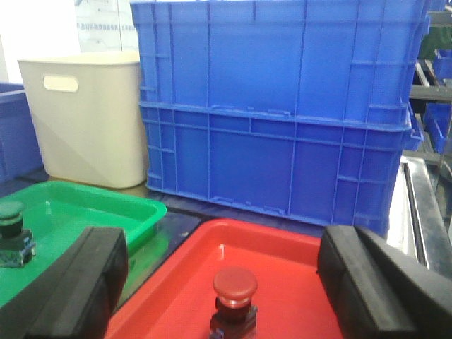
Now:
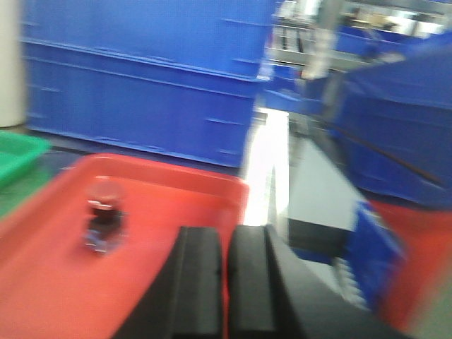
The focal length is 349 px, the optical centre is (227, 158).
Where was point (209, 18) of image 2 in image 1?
[336, 62]
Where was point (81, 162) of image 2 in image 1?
[199, 229]
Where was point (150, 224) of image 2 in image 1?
[279, 316]
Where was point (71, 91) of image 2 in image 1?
[188, 151]
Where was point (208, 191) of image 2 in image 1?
hidden
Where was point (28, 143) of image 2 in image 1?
[148, 206]
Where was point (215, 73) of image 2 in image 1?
[344, 123]
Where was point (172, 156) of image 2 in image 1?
[293, 218]
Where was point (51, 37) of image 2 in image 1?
[169, 100]
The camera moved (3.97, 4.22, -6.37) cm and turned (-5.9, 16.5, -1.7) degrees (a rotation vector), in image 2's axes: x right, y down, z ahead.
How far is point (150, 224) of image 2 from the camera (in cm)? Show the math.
Match in image 1: (279, 316)
Lens distortion: small
Without the rotation = (279, 316) rotated by (5.9, -16.5, 1.7) degrees = (174, 274)
Disparity in y = 274 - 224 = 50 px
Pixels from centre = 274 - 158 = 116 px
Depth = (focal length * move down - pixels from centre * move ahead) / disparity = (349 * 4.22 - 116 * (-6.37)) / 50 = (1472.78 - (-738.92)) / 50 = 2211.7 / 50 = 44.2 cm
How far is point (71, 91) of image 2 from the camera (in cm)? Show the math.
Match in image 1: (188, 151)
Lens distortion: small
Without the rotation = (188, 151) rotated by (5.9, -16.5, 1.7) degrees = (80, 110)
Disparity in y = 110 - 91 = 19 px
Pixels from centre = 110 - 158 = -48 px
Depth = (focal length * move down - pixels from centre * move ahead) / disparity = (349 * 4.22 - (-48) * (-6.37)) / 19 = (1472.78 - 305.76) / 19 = 1167.02 / 19 = 61.4 cm
